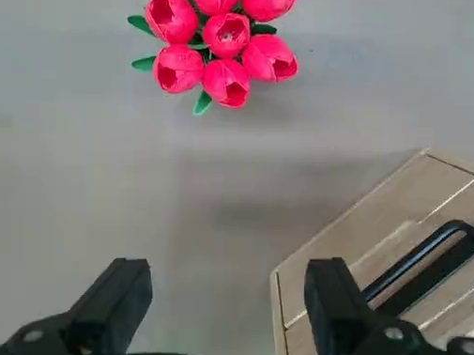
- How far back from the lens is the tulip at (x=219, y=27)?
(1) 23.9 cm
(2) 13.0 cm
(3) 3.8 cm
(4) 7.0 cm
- 1
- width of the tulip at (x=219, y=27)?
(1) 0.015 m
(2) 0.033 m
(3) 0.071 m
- 2
